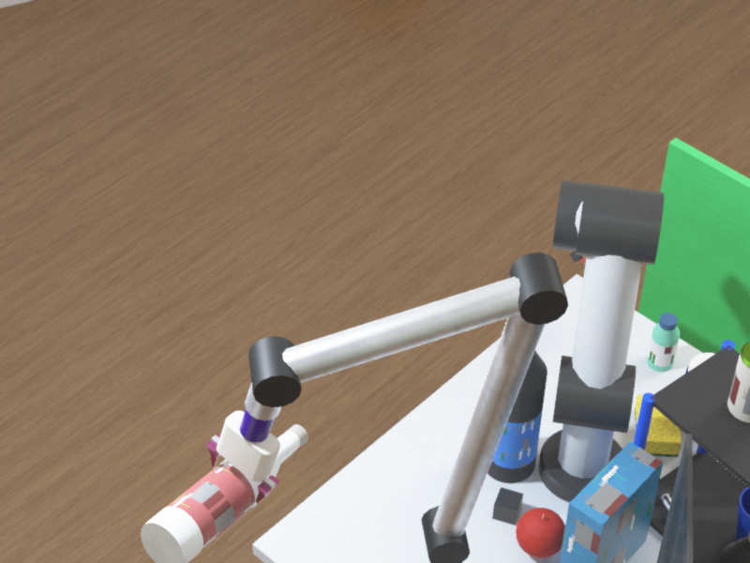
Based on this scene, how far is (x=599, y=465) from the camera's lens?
2.74 meters

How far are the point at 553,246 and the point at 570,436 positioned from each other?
307 mm

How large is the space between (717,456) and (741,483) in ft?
1.03

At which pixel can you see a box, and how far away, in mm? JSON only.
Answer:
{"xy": [613, 509], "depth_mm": 2503}

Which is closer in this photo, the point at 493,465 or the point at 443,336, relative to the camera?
the point at 443,336

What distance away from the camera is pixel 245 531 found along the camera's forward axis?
346.1 cm

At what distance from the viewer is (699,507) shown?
2750 millimetres

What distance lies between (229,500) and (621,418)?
668 millimetres

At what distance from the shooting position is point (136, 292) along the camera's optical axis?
12.891 feet

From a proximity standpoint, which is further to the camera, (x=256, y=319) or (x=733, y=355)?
(x=256, y=319)

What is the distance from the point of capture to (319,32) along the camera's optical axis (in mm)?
4627

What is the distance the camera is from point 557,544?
264.8cm

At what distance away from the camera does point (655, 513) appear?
107.87 inches

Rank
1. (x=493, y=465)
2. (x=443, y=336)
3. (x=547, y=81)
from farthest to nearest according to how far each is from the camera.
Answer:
(x=547, y=81) → (x=493, y=465) → (x=443, y=336)

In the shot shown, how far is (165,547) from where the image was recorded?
2.25m

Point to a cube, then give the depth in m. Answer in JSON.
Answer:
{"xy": [507, 506], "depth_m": 2.711}

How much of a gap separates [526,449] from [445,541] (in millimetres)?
322

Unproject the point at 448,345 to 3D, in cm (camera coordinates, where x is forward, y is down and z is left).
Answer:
(382.7, 14.5, -16.6)

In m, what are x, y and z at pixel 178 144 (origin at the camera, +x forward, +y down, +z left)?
(4.295, -0.349, 0.498)
